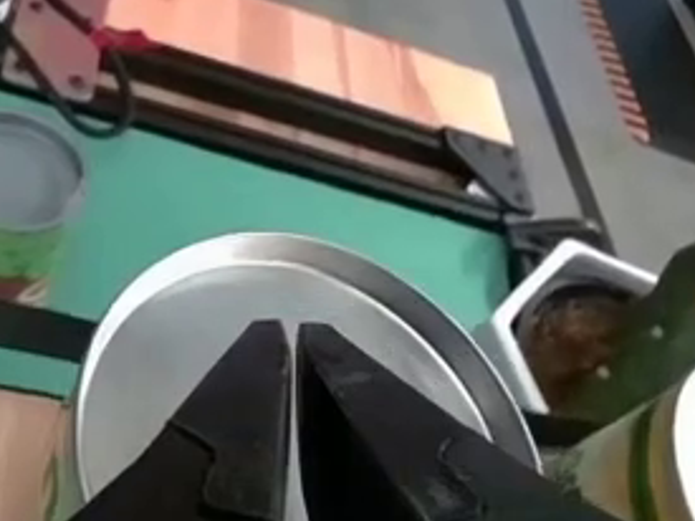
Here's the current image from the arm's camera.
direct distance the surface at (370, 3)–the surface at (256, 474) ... 2386 mm.
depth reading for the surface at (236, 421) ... 76 mm.
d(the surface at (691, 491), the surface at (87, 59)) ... 396 mm.
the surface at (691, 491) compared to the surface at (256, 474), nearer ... The surface at (256, 474).
